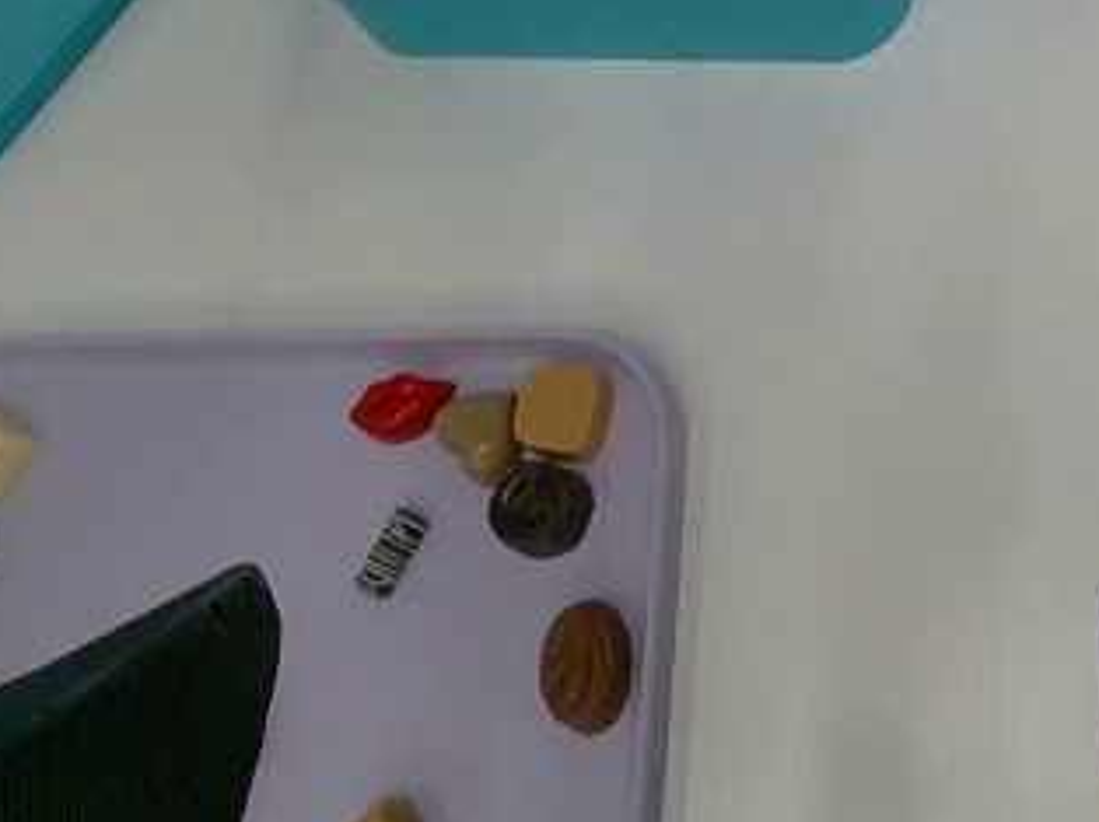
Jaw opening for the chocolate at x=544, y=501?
3 centimeters
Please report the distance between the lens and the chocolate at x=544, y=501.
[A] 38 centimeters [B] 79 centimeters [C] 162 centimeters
[A]
